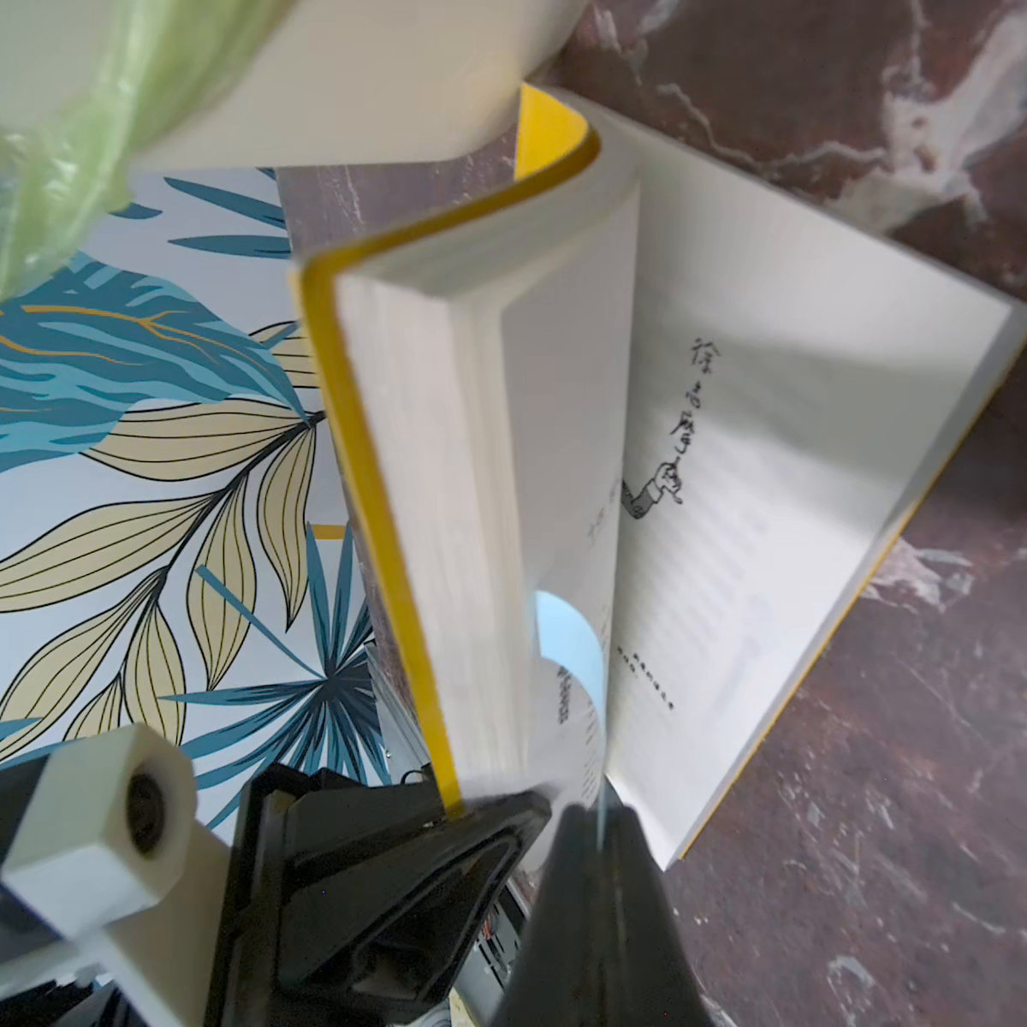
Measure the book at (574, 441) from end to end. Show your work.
Real size ≈ 12.7 cm
Edge pixels: (409, 691), (749, 177)
Size in pixels = √((749 − 409)² + (691 − 177)²) = 616 px
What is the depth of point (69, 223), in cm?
11.8
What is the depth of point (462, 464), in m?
0.09
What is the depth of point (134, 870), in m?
0.13
